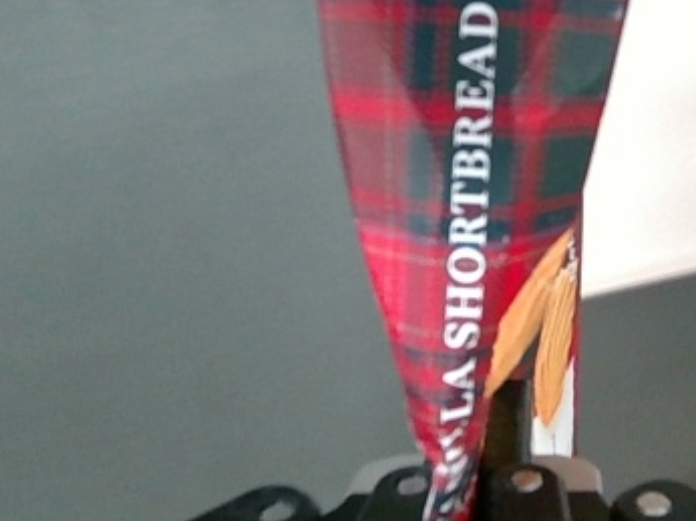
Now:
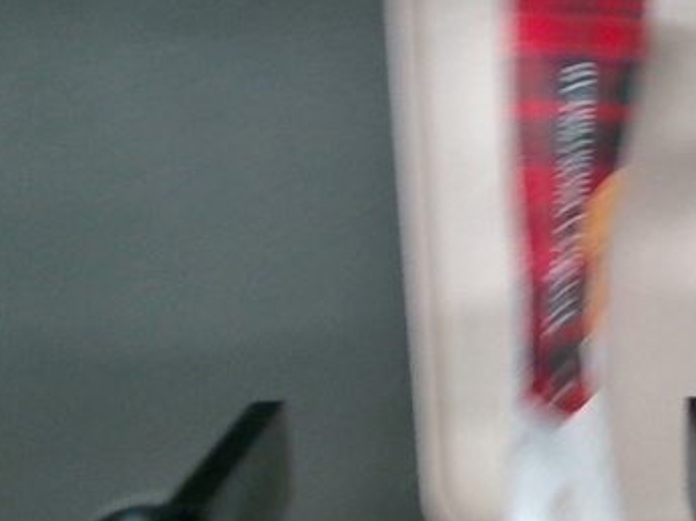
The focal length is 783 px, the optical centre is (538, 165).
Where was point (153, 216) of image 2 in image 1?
[187, 82]
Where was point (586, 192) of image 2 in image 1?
moved
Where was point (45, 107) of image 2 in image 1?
[82, 5]
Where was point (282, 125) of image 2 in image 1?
out of view
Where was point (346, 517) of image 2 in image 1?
hidden
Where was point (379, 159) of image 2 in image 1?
hidden
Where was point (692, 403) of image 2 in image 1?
on the gripper
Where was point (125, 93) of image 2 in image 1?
out of view
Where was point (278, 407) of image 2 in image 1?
on the gripper
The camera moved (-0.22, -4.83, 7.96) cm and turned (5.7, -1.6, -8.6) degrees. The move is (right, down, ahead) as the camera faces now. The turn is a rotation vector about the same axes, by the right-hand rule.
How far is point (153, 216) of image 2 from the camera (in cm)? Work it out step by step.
Match in image 1: (187, 82)
Lens distortion: small
Corrected for the turn = (187, 82) rotated by (-5.7, 1.6, 8.6) degrees = (226, 112)
Shift in y = 112 − 216 = -104 px
Pixels from centre = 112 − 165 = -53 px
Depth = (focal length × move down − pixels from centre × move ahead) ÷ shift = (783 × (-4.83) − (-53) × 7.96) ÷ (-104) = (-3781.89 − (-421.88)) ÷ (-104) = -3360.01 ÷ (-104) = 32.3 cm
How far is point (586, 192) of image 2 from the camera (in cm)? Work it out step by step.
Match in image 1: it moved, so can't triangulate
Depth by eye ≈ 29.4 cm
